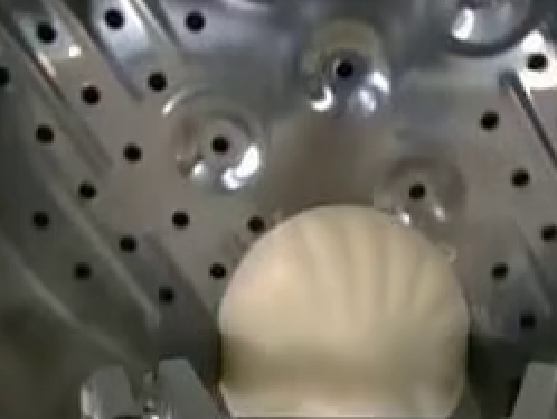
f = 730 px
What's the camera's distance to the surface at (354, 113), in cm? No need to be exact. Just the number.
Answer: 24
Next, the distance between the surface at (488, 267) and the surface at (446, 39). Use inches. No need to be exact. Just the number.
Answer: 3
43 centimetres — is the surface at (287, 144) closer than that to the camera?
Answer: yes
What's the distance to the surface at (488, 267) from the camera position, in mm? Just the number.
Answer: 260
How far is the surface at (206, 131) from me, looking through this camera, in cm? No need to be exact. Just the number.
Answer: 25
